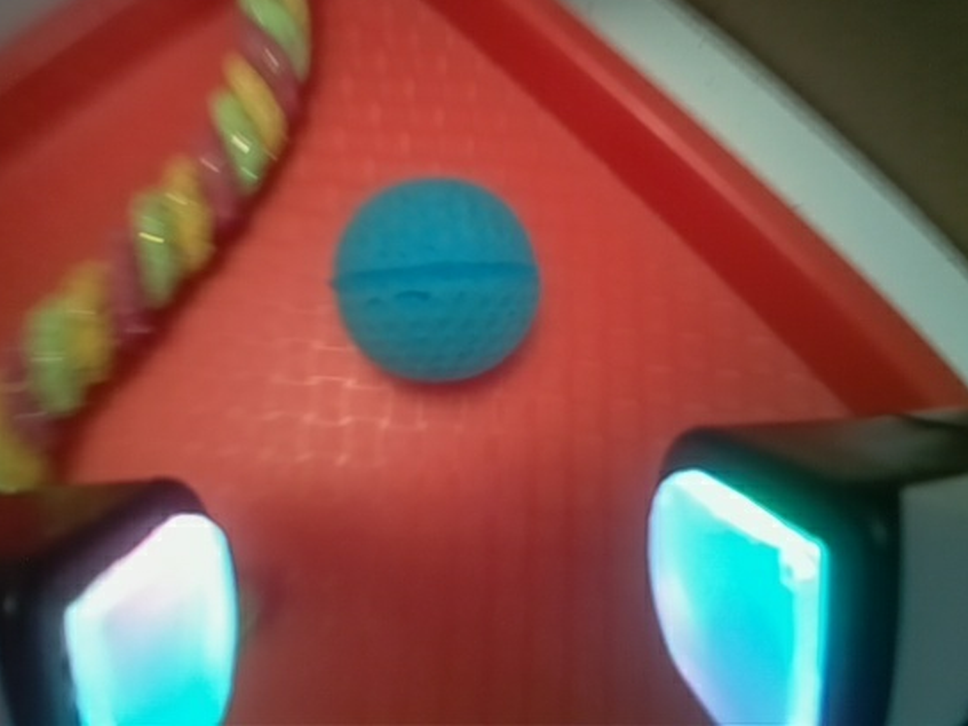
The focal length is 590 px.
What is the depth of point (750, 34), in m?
0.162
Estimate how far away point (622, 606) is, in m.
0.123
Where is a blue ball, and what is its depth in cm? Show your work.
Position in the image: (436, 279)
Opposite edges: (333, 280), (539, 280)
Size in the image = 539 - 333 = 206 px
True size ≈ 3.8 cm
Distance from the camera = focal length · true size / size in the image = 590 · 3.8 / 206 = 10.9 cm
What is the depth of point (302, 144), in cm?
14.8
